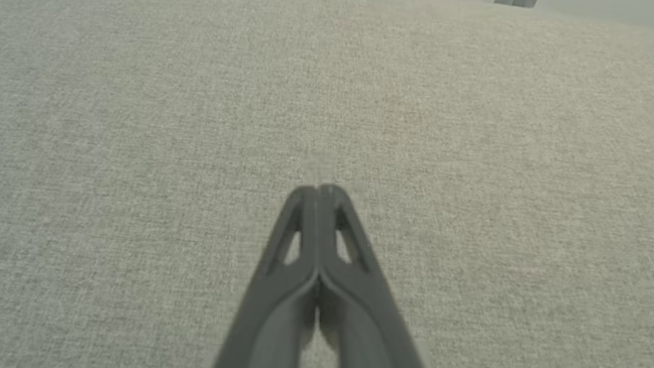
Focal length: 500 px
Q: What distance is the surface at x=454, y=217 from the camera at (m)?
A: Around 0.204 m
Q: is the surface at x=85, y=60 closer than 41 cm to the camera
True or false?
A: True
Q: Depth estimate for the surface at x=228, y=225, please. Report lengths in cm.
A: Around 18.5 cm
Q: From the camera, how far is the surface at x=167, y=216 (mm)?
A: Around 185 mm
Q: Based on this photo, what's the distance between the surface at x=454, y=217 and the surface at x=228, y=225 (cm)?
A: Around 9.0 cm
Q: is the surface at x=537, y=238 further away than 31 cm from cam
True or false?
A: False
